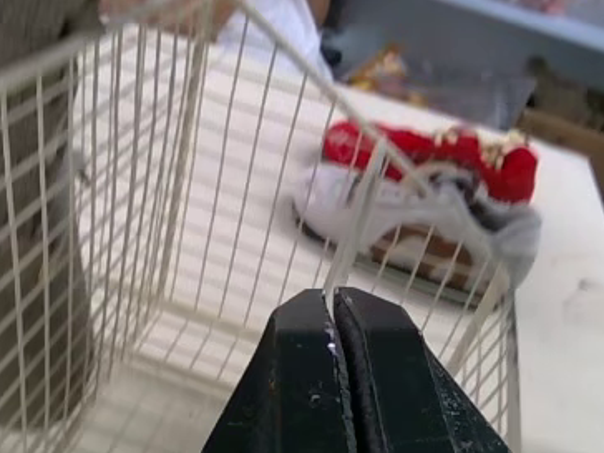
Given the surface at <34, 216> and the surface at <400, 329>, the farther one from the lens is the surface at <34, 216>.
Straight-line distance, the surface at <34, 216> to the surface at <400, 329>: 115mm.
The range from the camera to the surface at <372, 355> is 71mm.
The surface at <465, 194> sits 434mm from the camera.
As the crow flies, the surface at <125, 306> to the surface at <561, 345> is 279mm.
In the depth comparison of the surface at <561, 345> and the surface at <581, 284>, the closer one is the surface at <561, 345>.
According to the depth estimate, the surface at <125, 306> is 313mm from the camera.
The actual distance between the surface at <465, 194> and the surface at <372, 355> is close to 377mm.
